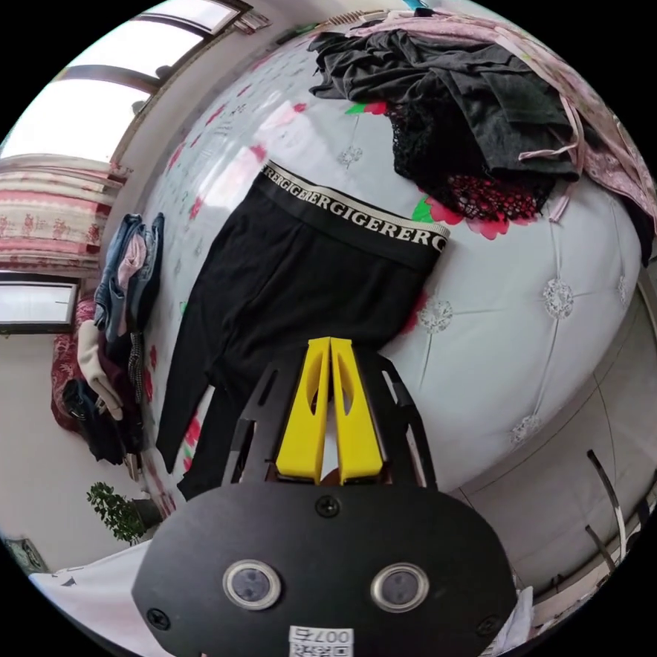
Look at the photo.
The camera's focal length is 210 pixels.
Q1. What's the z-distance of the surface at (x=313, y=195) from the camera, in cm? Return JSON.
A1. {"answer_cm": 22.4}

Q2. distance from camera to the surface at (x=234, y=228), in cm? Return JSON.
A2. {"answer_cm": 29.8}

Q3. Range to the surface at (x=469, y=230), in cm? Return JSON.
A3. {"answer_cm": 15.3}

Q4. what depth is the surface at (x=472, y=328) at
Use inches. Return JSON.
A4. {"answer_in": 5.8}

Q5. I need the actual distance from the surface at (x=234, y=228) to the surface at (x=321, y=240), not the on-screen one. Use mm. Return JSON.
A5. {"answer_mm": 176}

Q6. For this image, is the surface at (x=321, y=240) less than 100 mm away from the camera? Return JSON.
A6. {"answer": false}

